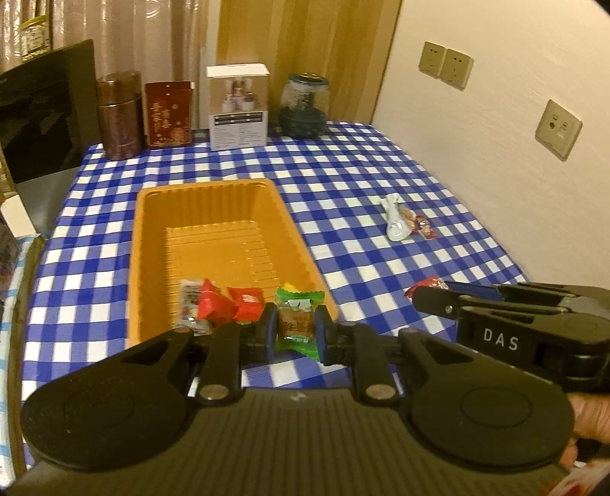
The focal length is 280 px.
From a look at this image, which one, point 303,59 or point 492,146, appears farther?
point 303,59

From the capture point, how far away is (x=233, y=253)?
40.9 centimetres

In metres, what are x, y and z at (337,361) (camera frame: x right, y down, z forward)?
(0.015, 0.043, 0.095)

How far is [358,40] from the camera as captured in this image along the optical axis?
25.39 inches

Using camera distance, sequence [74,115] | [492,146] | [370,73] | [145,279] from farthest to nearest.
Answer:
[370,73], [74,115], [492,146], [145,279]

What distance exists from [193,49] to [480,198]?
1422 millimetres

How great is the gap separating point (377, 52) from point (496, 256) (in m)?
0.651

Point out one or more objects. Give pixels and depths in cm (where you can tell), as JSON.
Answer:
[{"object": "white box", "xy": [238, 109], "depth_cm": 56.5}, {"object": "dark glass jar", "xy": [304, 107]}, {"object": "brown canister", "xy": [119, 115], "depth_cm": 48.1}, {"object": "red tin", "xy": [168, 113], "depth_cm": 54.0}, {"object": "green-wrapped candy", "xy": [297, 321], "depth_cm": 13.8}, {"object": "orange tray", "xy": [214, 198], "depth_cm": 42.8}]

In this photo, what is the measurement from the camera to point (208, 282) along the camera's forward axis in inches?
11.95

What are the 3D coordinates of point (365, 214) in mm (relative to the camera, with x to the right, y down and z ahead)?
(125, -49, 513)

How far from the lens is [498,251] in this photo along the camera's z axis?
19.33 inches

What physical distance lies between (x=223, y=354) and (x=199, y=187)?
1.226 ft

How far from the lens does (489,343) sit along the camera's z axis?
0.113 metres

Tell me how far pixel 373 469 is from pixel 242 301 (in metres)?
0.294

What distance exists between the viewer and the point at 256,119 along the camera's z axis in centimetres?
59.5

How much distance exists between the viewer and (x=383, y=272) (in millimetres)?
417

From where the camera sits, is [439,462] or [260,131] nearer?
[439,462]

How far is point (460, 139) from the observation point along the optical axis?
0.565 metres
